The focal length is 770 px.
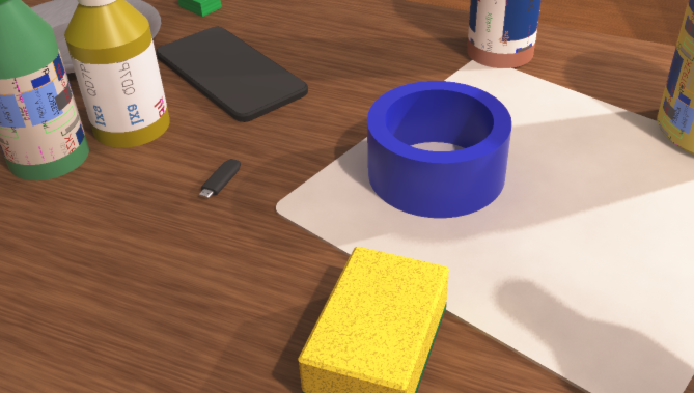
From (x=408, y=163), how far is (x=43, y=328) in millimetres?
247

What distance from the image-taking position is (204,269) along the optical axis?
50.1 centimetres

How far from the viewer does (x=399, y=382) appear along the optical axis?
383mm

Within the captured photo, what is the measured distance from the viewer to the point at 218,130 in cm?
62.0

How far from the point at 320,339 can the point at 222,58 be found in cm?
36.2

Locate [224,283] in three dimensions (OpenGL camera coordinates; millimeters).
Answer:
(-78, -55, -491)

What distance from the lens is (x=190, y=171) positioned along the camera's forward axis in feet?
1.903

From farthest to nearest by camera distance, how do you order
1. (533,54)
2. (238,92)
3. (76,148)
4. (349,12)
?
(349,12) → (533,54) → (238,92) → (76,148)

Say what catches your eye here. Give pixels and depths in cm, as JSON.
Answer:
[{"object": "block", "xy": [199, 0], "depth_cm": 76.6}, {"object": "plug", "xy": [220, 178], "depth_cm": 56.2}]

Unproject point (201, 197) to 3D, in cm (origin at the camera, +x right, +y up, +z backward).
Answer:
(-10.5, -0.1, -55.6)

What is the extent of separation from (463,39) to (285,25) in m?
0.174

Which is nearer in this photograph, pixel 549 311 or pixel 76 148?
pixel 549 311

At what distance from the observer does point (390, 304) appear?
42.2 cm

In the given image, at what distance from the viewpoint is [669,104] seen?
1.866 ft

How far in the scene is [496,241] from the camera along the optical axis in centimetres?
50.8

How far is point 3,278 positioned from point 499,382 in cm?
31.9

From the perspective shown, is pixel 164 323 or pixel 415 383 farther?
pixel 164 323

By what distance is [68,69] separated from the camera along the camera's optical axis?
2.209 feet
